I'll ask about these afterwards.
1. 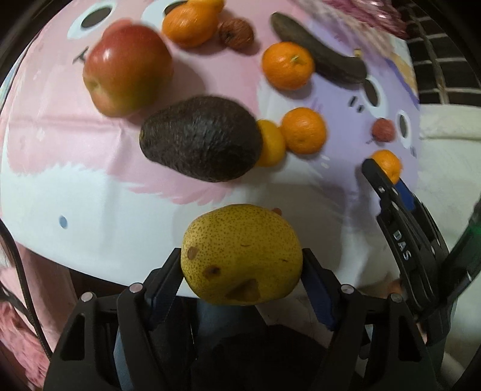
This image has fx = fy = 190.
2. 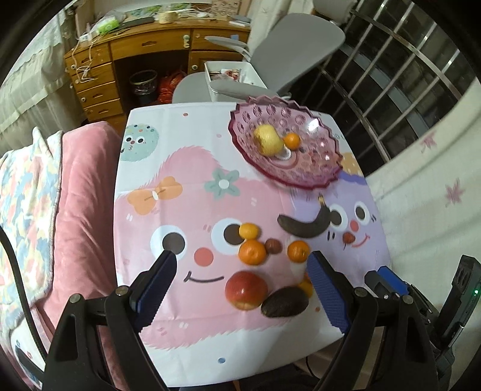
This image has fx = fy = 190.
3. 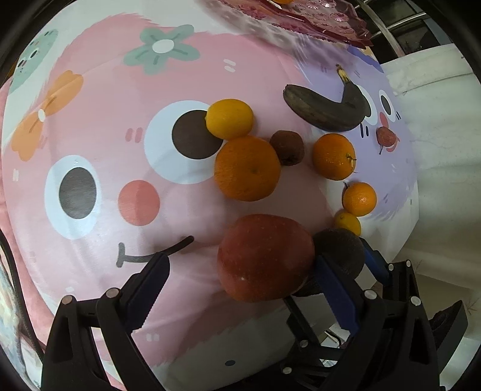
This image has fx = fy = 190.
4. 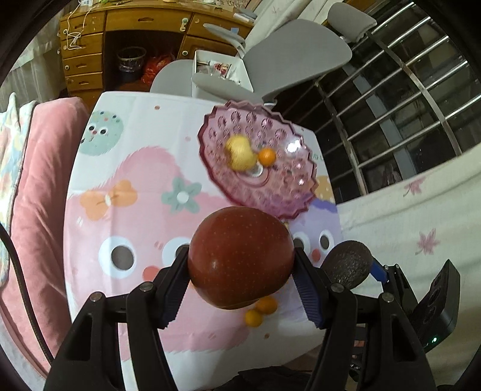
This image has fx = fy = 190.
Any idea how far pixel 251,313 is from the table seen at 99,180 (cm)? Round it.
Roughly 36 centimeters in a straight line.
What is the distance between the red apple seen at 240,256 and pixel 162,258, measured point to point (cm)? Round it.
24 centimeters
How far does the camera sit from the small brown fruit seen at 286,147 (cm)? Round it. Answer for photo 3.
I'd say 13 centimeters.
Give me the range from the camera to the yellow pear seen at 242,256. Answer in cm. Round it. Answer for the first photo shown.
Maybe 9 centimeters.
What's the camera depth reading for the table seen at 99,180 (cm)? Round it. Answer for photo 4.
Approximately 26 centimeters.
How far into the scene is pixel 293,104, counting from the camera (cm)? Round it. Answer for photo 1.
15 centimeters.
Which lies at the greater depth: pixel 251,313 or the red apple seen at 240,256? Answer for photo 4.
Pixel 251,313 sits farther back.
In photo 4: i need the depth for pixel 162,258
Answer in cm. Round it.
I'd say 28 centimeters.
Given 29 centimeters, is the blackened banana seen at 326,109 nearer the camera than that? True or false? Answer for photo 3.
True
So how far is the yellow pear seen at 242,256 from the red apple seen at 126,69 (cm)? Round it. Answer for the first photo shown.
It comes to 12 centimeters.
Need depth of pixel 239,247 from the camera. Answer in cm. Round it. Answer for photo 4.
Pixel 239,247 sits about 9 centimeters away.
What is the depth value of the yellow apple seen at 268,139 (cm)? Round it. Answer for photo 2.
About 37 centimeters from the camera.
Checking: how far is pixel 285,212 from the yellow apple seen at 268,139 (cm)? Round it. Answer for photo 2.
That's roughly 16 centimeters.
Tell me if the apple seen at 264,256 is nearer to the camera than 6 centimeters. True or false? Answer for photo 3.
False
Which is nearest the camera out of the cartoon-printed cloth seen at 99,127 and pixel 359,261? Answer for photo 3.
Looks like the cartoon-printed cloth seen at 99,127.
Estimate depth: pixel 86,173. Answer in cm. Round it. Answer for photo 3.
Depth: 11 centimeters.
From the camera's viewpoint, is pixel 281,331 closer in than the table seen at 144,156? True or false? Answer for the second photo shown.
True
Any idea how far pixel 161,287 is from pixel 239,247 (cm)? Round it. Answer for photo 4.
Just about 4 centimeters.
